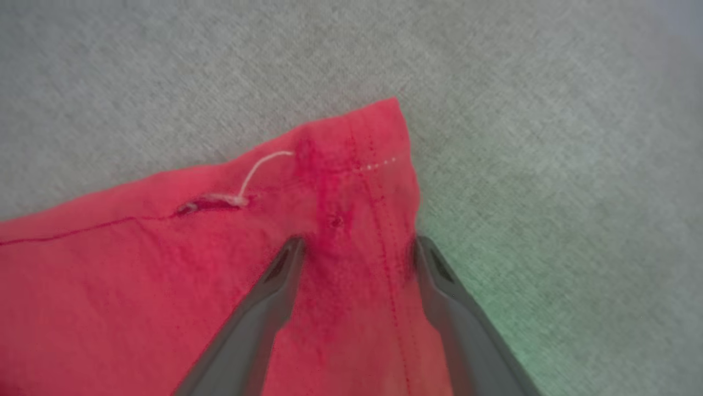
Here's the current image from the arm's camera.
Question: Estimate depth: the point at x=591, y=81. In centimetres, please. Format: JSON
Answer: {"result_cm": 10}

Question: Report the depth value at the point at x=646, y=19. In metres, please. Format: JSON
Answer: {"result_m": 0.10}

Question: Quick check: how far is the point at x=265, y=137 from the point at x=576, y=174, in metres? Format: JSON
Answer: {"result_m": 0.12}

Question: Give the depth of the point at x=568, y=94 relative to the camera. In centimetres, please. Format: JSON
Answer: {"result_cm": 10}

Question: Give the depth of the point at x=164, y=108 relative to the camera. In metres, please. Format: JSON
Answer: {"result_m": 0.11}

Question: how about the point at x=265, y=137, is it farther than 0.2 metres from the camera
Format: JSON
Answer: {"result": false}

